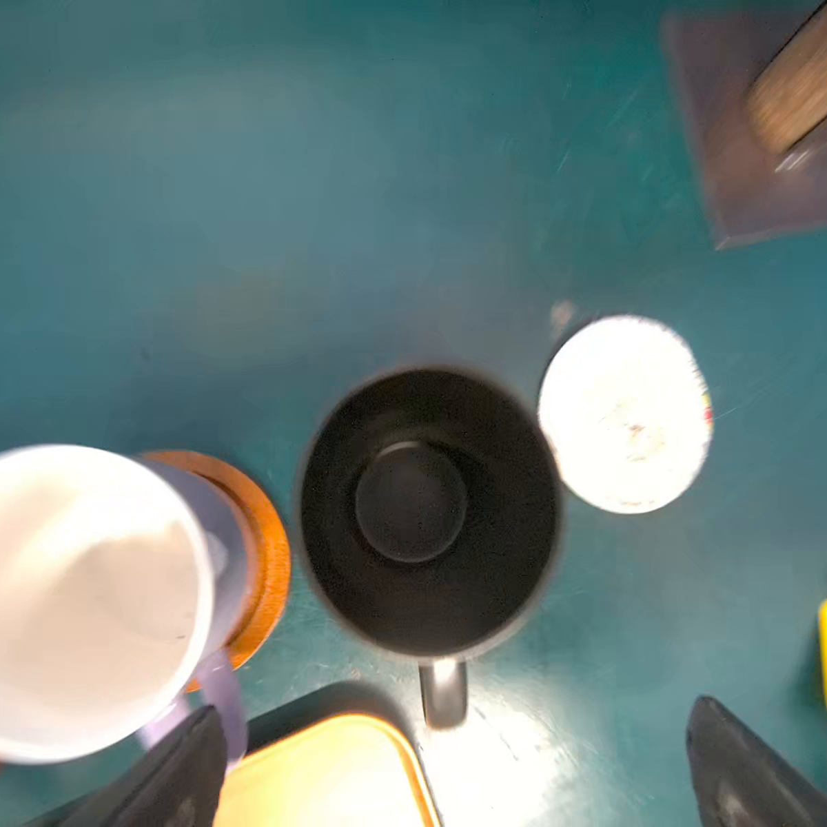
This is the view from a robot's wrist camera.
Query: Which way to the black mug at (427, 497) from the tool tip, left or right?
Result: Left
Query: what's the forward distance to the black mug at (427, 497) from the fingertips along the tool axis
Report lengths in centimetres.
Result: 14.1 cm
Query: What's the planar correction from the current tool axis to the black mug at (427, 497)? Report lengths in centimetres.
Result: Left by 1.5 cm; down by 5.3 cm
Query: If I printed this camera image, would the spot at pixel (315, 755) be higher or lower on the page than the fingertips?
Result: Lower
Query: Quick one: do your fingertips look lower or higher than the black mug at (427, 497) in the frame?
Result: Lower
